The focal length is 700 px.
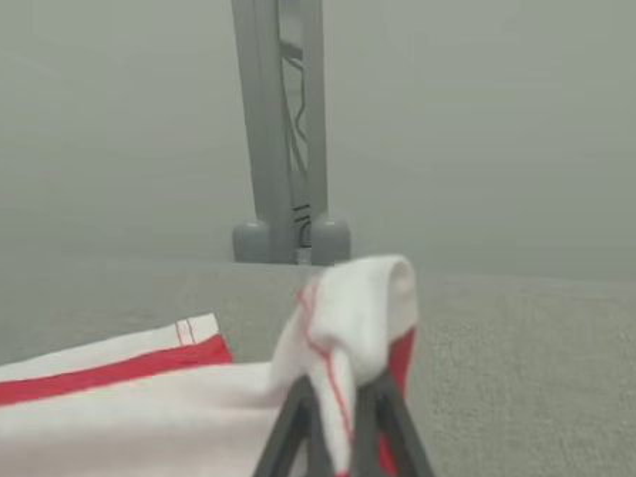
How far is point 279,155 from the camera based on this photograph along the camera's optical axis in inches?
26.01

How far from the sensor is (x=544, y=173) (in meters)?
0.630

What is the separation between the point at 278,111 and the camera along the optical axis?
0.643 meters

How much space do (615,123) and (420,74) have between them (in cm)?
16.9

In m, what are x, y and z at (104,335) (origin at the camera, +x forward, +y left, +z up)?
(0.312, 0.095, -0.043)

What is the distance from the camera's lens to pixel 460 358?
11.30 inches

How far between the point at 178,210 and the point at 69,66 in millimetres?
157

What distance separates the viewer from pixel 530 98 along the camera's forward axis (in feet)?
1.978

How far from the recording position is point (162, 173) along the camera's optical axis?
0.680 m

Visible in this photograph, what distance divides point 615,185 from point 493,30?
17.5 cm

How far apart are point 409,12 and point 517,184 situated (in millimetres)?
176

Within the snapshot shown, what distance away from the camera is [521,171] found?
24.89 inches

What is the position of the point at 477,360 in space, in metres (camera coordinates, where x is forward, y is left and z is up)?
(0.285, -0.066, -0.051)

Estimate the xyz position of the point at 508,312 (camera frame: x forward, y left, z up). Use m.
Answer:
(0.324, -0.089, -0.035)

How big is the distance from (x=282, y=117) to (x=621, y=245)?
332 mm

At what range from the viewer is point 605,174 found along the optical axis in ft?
2.033

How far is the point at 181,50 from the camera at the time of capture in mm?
624

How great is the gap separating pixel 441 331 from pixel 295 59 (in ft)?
1.241
